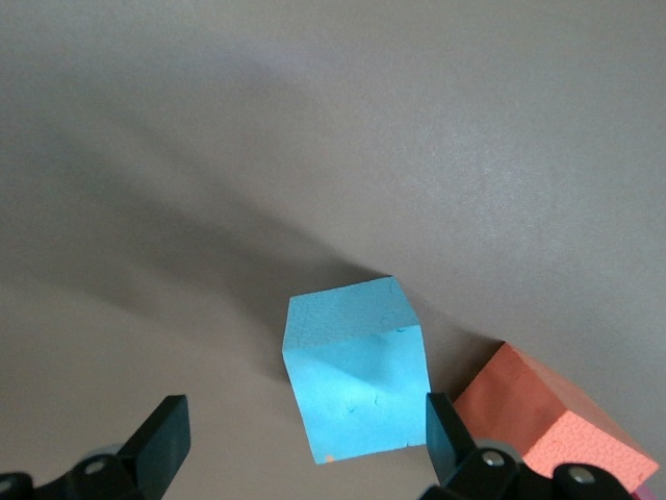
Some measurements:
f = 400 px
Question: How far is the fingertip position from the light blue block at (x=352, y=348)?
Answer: Measured at the fingertips, my distance to the light blue block at (x=352, y=348) is 27 millimetres.

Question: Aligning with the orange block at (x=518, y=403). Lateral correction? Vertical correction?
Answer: For the TCP to aim directly at the orange block at (x=518, y=403), the required in-plane correction is 104 millimetres right and 21 millimetres down.

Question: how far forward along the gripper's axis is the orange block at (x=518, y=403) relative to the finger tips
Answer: To be level with the orange block at (x=518, y=403), the gripper must still advance 35 millimetres.

